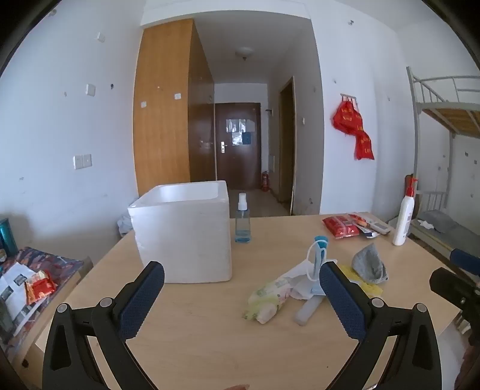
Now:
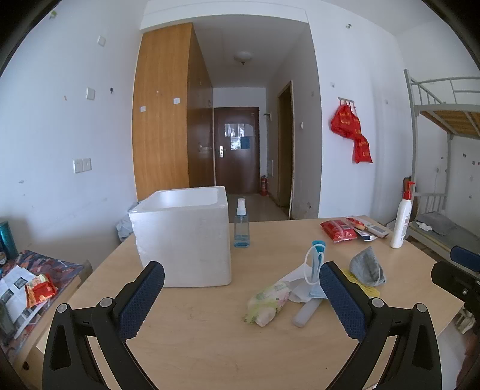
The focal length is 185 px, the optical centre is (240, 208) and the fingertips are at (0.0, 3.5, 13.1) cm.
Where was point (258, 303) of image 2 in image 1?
[259, 300]
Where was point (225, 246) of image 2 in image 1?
[226, 241]
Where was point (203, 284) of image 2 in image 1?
[203, 280]
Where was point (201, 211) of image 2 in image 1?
[201, 205]
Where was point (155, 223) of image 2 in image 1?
[154, 218]
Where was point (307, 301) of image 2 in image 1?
[309, 298]
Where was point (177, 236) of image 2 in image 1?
[176, 230]
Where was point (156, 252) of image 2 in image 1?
[155, 247]
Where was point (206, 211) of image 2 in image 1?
[206, 205]
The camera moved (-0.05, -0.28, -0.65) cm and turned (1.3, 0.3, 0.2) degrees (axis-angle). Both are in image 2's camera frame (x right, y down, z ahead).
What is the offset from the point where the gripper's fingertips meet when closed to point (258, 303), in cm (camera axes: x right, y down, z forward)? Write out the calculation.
In image 1: (259, 300)
Lens distortion: too large to triangulate
Estimated depth ≈ 24.4 cm
Right of the camera ≈ 2.5 cm
Down from the camera ≈ 13.8 cm
From the fingertips = (right, down, depth) - fingertips = (2.5, 13.8, 24.4) - (0.0, 3.5, 13.1) = (2.5, 10.3, 11.3) cm
Between the fingers? no
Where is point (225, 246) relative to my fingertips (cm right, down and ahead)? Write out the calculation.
In image 1: (226, 241)
Lens distortion: small
With the camera's turn undone = (226, 241) rotated by (-1.3, -0.3, -0.2) degrees = (225, 245)
Shift in y = 245 - 246 = -1 px, too small to triangulate
Estimated depth ≈ 30.6 cm
Right of the camera = (x - centre x) · depth / focal length = (225 - 240) · 30.6 / 185 = -2.5 cm
Down from the camera = (y - centre y) · depth / focal length = (246 - 208) · 30.6 / 185 = 6.3 cm
From the fingertips = (right, down, depth) - fingertips = (-2.5, 6.3, 30.6) - (0.0, 3.5, 13.1) = (-2.5, 2.8, 17.5) cm
Between the fingers? no
